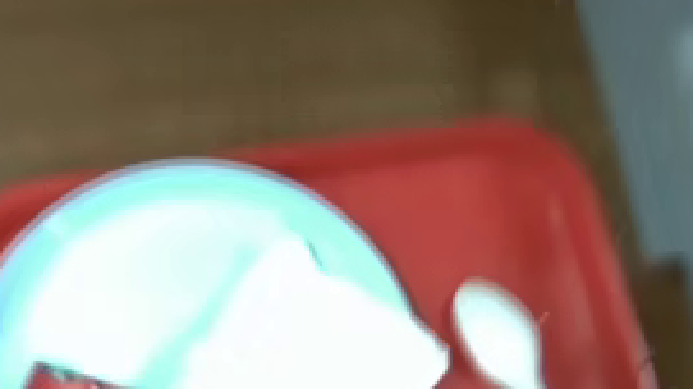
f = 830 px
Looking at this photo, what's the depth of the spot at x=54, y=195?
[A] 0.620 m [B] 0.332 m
B

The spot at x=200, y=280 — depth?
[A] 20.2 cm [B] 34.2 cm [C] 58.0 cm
B

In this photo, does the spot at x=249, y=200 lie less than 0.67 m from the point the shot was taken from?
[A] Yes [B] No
A

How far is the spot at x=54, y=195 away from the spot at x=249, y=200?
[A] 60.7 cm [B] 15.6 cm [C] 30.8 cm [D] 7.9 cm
D

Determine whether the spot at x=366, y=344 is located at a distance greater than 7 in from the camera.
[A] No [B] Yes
B

